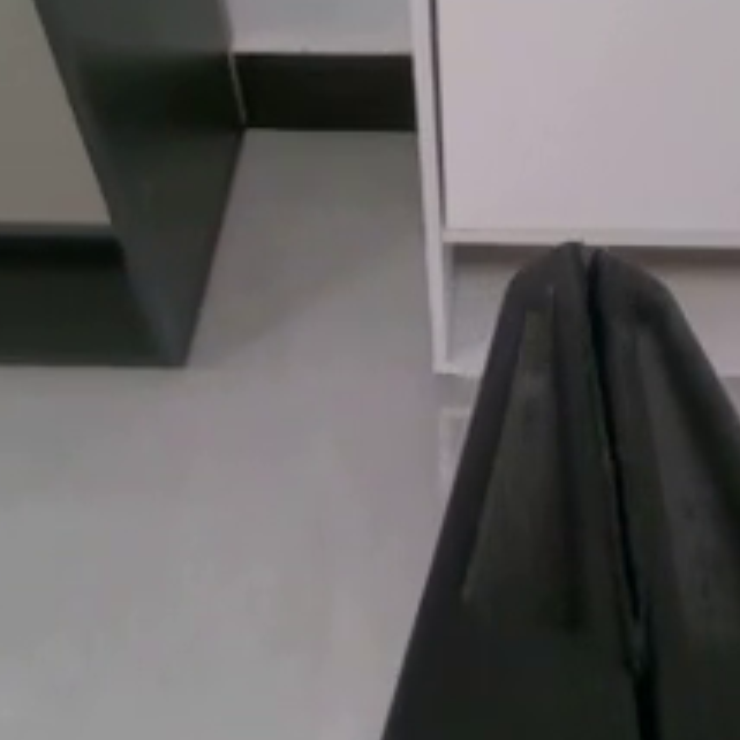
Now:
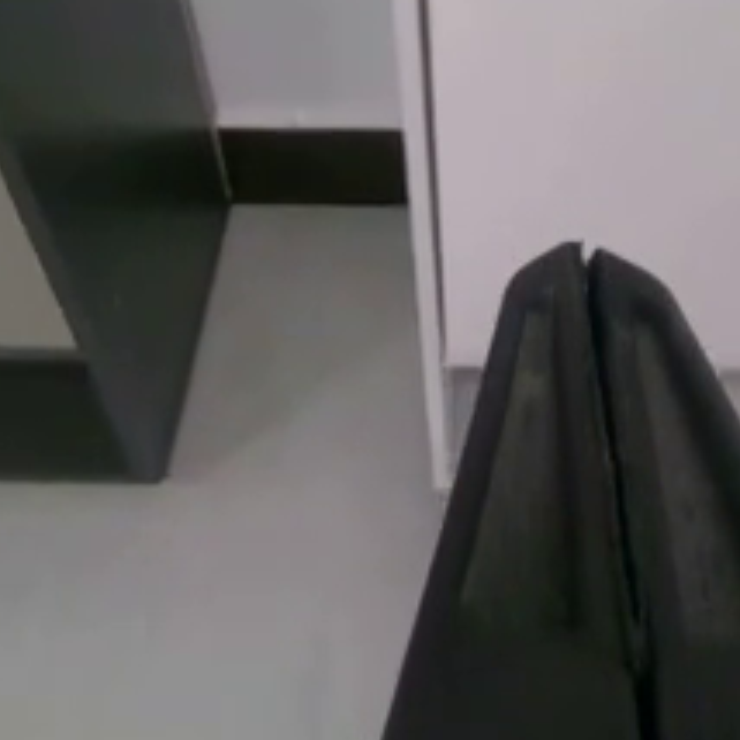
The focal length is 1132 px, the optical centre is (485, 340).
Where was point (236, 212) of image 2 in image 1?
[251, 135]
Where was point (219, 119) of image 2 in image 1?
[236, 44]
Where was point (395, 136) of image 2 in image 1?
[404, 61]
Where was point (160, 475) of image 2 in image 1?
[183, 362]
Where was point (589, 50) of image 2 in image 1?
out of view
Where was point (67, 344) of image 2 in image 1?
[103, 221]
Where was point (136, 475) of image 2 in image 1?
[163, 360]
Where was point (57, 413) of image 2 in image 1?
[88, 302]
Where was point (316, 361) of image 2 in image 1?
[326, 265]
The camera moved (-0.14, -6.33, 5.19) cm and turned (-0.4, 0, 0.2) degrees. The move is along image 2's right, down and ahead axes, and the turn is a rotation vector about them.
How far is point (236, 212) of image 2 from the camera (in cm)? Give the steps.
Same point in image 1: (251, 135)
Lens distortion: small
With the camera's turn undone = (251, 135) rotated by (0.4, 0, -0.2) degrees = (250, 128)
Shift in y = 128 - 212 = -84 px
Pixels from centre = 128 - 340 = -212 px
Depth = (focal length × move down - pixels from centre × move ahead) / shift = (1132 × (-6.33) - (-212) × 5.19) / (-84) = (-7165.56 - (-1100.28)) / (-84) = -6065.28 / (-84) = 72.2 cm
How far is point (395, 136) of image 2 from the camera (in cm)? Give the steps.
Same point in image 1: (404, 61)
Lens distortion: small
With the camera's turn undone = (404, 61) rotated by (0.4, 0, -0.2) degrees = (403, 53)
Shift in y = 53 - 136 = -83 px
Pixels from centre = 53 - 340 = -287 px
Depth = (focal length × move down - pixels from centre × move ahead) / shift = (1132 × (-6.33) - (-287) × 5.19) / (-83) = (-7165.56 - (-1489.53)) / (-83) = -5676.03 / (-83) = 68.4 cm
